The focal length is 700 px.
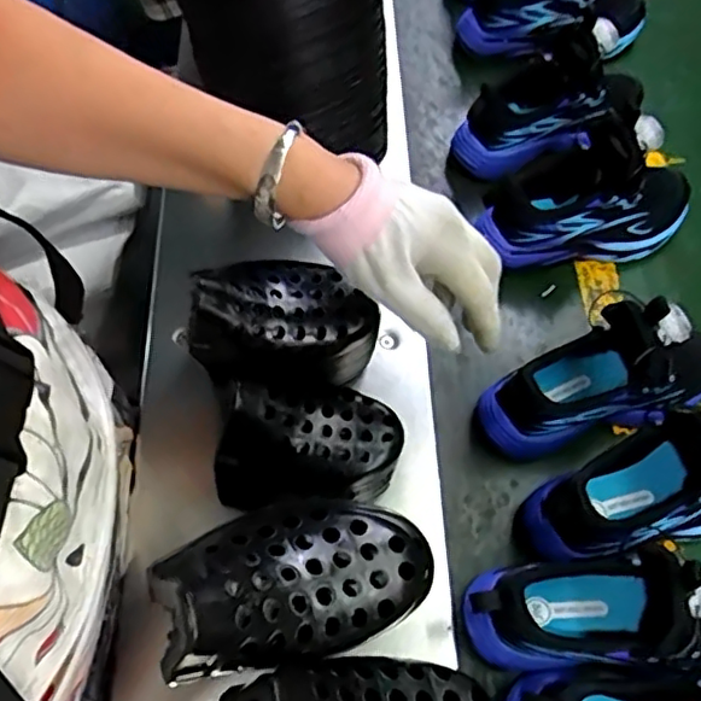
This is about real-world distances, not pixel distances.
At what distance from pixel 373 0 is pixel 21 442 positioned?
453 mm

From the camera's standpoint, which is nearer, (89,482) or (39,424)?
(39,424)

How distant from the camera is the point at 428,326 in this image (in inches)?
15.97

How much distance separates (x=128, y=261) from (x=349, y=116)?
326 mm

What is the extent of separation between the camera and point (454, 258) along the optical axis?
40.1 centimetres

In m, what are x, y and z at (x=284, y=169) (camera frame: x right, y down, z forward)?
(-0.036, -0.097, 0.378)

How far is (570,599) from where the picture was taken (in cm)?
49.8

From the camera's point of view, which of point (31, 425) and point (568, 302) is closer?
point (31, 425)

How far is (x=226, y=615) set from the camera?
0.979 feet

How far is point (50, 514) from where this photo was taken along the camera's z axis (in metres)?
0.291

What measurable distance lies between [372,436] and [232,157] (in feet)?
0.695

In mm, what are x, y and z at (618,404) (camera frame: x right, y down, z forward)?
(200, 41, 532)

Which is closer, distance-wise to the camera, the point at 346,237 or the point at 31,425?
the point at 31,425

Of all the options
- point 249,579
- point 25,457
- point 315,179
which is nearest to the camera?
point 25,457

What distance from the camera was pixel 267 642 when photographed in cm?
31.2

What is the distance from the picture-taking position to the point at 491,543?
21.43 inches

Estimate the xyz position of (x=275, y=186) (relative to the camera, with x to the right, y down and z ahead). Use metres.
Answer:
(-0.040, -0.088, 0.377)

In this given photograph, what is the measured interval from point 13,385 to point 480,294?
259 mm

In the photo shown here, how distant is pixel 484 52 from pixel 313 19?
0.320m

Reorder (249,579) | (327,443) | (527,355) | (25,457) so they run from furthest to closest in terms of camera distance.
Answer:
(527,355)
(327,443)
(249,579)
(25,457)

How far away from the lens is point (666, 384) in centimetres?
54.7

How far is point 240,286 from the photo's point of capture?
45.7 centimetres

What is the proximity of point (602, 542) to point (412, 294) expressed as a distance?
0.778ft
